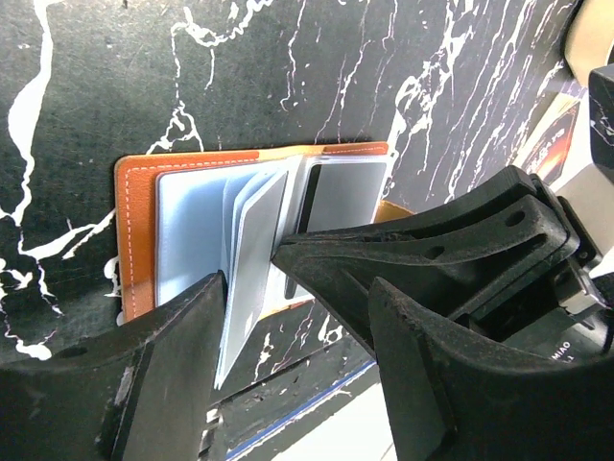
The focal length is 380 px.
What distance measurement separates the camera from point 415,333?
86 millimetres

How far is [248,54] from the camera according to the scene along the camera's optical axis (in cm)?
14.0

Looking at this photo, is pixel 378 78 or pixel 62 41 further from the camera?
pixel 378 78

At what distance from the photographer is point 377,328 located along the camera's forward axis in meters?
0.125

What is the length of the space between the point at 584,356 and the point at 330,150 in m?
0.144

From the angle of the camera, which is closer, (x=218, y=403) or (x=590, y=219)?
(x=590, y=219)

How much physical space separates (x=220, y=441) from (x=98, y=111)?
0.786 ft

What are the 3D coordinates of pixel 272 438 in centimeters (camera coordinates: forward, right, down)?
(32.5, -2.4, 17.8)

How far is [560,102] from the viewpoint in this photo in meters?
0.466

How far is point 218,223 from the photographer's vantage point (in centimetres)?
16.2

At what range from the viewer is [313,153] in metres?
0.188

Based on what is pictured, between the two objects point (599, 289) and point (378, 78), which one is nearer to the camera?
point (599, 289)

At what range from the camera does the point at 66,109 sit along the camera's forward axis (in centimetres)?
10.7

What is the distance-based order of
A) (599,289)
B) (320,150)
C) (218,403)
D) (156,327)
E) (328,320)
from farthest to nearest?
(328,320) → (218,403) → (320,150) → (599,289) → (156,327)

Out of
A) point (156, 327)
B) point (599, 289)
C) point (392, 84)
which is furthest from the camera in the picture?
point (392, 84)

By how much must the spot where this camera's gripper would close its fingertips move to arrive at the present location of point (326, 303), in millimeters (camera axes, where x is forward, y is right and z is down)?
(40, 15, 17)

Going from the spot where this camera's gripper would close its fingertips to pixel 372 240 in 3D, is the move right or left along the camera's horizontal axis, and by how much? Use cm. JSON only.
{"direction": "right", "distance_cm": 3.7}

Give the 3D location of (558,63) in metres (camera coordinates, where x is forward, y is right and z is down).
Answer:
(0.414, 0.288, -0.188)

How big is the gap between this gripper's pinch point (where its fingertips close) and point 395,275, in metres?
0.046

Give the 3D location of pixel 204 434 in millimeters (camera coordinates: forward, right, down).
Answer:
(247, -63, 133)

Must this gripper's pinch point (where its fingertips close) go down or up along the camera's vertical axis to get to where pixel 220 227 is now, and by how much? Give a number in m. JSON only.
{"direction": "up", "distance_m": 0.021}

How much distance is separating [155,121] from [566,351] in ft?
0.596

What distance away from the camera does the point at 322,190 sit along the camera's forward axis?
7.86 inches

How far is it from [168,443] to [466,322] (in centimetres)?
11.9

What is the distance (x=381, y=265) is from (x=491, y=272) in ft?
0.143

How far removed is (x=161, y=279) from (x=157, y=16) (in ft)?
0.313

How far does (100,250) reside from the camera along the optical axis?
13.4cm
